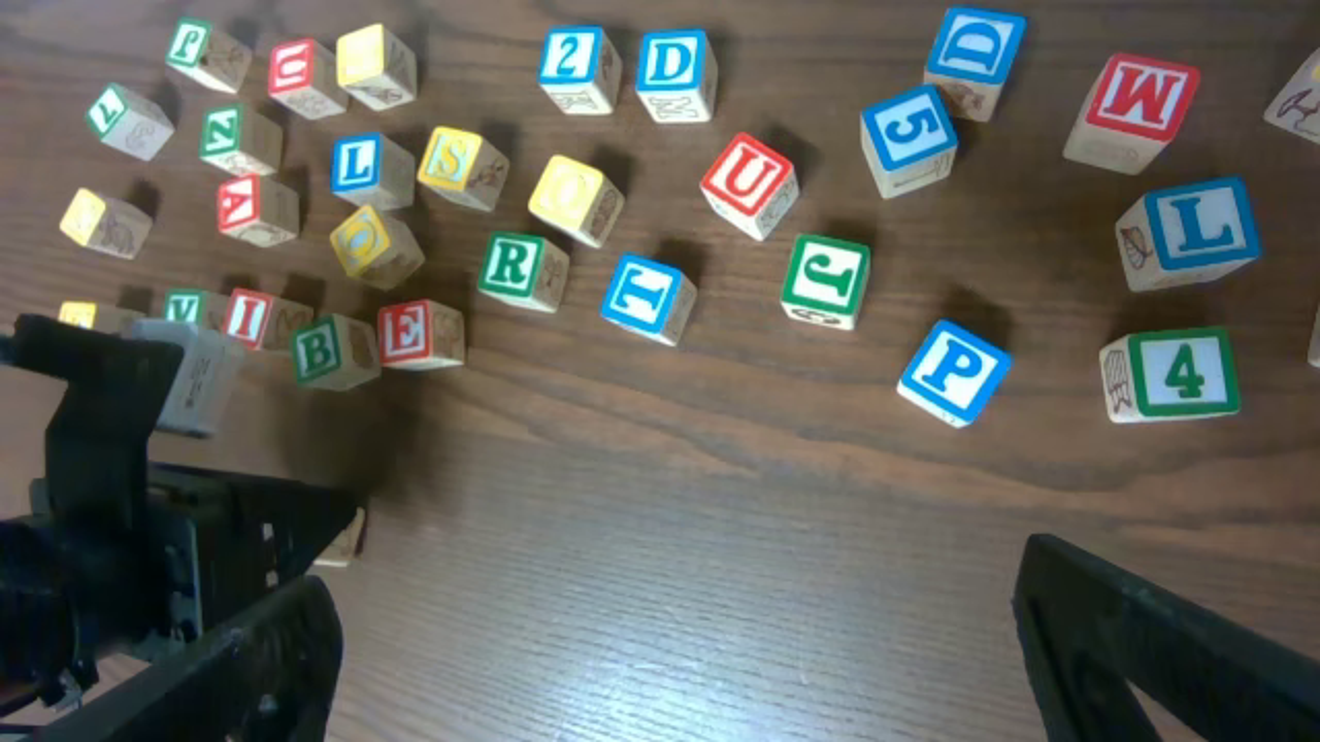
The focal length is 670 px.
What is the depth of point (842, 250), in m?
0.270
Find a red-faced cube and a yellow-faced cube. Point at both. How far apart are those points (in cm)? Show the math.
Red-faced cube: pixel (749, 184), depth: about 28.5 cm
Yellow-faced cube: pixel (574, 205), depth: about 31.0 cm
Difference across the image: about 7.8 cm
Depth difference = 31.0 - 28.5 = 2.5 cm
Distance = sqrt(difference across the image^2 + depth difference^2) = sqrt(7.8^2 + 2.5^2) = 8.2 cm
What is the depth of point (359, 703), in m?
0.341
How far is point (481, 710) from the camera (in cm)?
32.1
